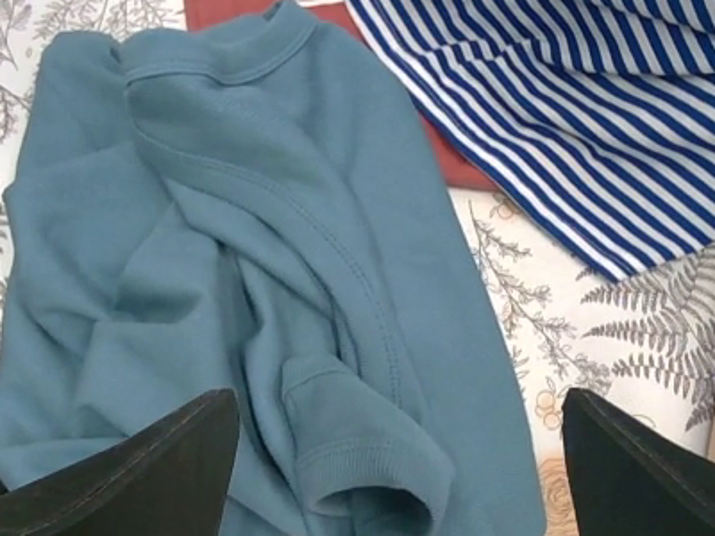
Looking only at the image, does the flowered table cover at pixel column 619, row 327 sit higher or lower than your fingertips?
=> higher
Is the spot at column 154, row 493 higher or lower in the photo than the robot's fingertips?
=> lower
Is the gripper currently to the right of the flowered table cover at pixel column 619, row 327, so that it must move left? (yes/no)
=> no
